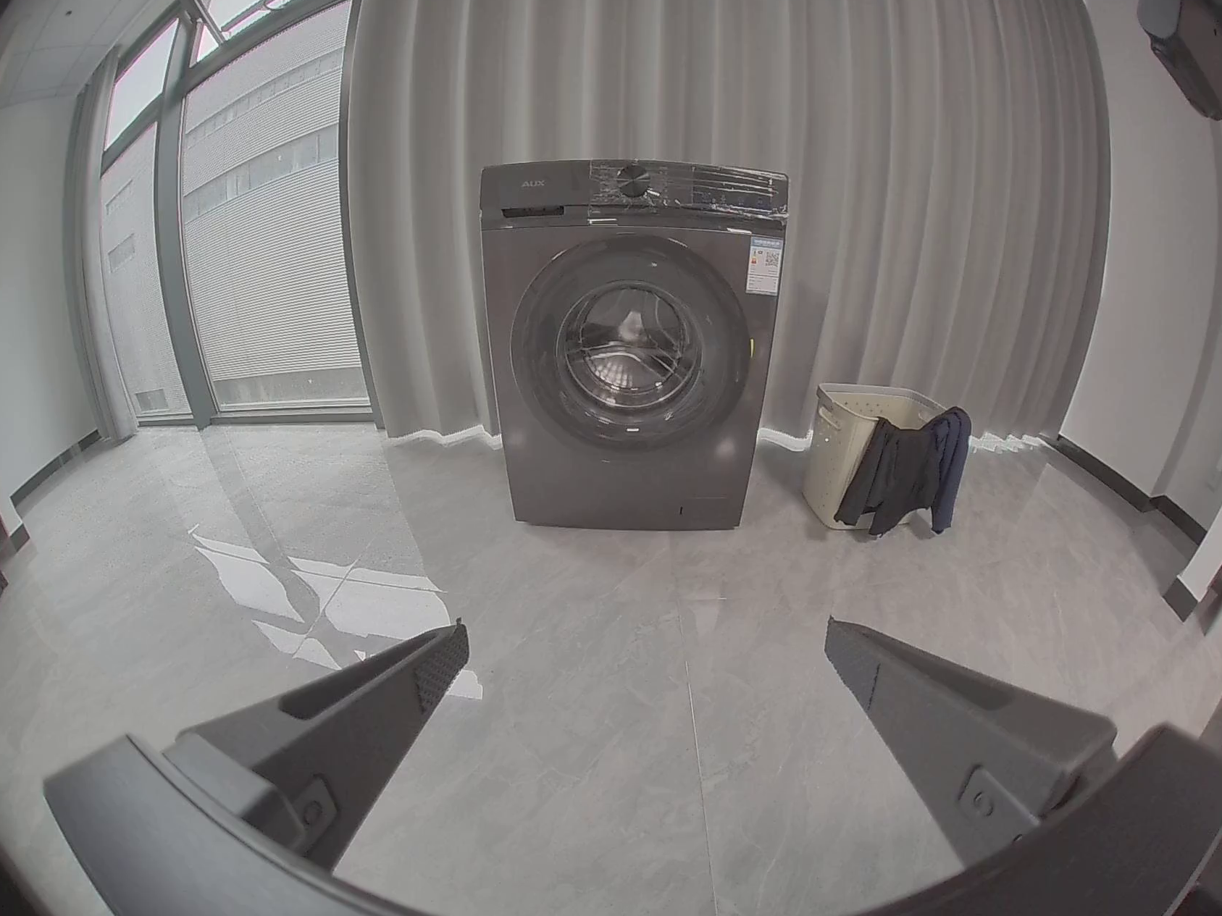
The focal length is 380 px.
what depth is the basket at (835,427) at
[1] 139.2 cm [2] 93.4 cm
2
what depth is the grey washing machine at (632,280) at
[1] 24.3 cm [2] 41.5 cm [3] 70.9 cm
3
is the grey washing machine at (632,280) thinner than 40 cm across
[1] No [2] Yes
1
